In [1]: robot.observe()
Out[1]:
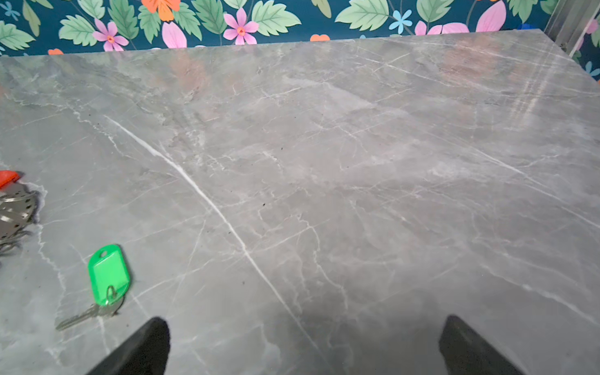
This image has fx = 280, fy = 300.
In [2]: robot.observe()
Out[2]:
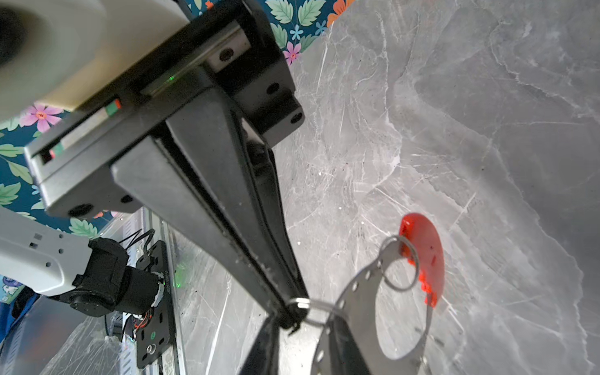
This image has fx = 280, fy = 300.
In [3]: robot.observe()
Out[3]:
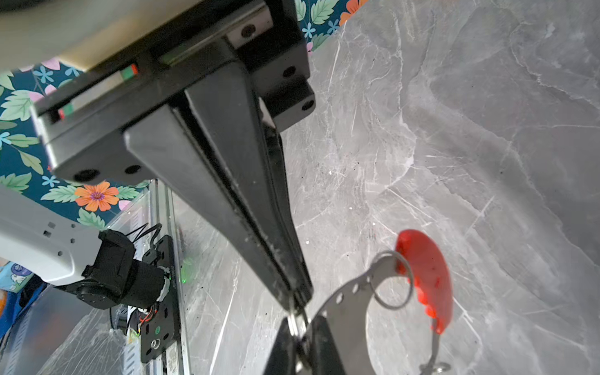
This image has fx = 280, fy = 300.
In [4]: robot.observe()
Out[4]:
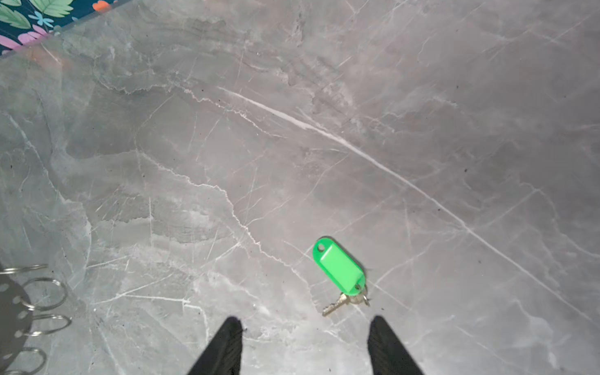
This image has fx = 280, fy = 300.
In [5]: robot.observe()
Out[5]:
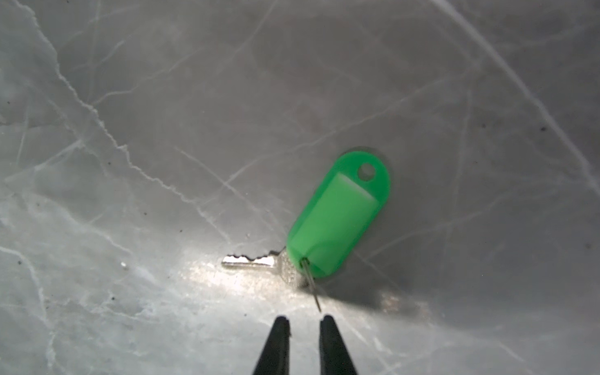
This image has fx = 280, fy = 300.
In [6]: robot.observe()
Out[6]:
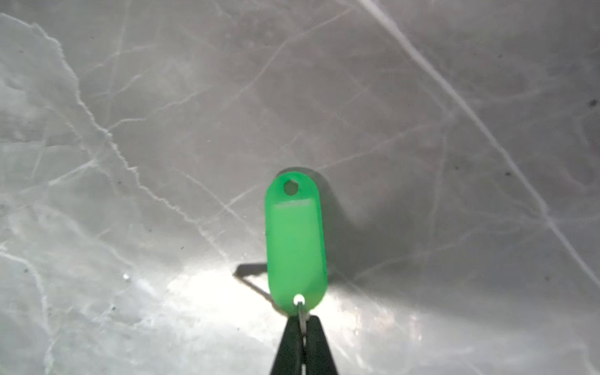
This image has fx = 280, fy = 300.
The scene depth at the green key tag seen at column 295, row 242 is 11 centimeters.
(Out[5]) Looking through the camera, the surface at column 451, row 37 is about 8 centimeters away.
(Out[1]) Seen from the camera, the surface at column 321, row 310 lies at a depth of 17 centimeters.
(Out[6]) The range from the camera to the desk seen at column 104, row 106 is 12 centimeters.
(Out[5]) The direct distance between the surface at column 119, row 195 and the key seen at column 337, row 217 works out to 9 centimeters.
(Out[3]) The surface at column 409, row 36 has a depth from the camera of 47 centimeters.
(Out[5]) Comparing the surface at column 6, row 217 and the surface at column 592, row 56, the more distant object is the surface at column 6, row 217.
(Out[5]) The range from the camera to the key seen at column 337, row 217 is 10 centimeters.
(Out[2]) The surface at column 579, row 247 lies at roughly 23 centimeters from the camera.
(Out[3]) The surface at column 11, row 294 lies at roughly 70 centimeters from the camera.
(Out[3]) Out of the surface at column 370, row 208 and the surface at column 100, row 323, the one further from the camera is the surface at column 100, row 323.
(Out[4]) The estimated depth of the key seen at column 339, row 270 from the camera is 22 centimeters.
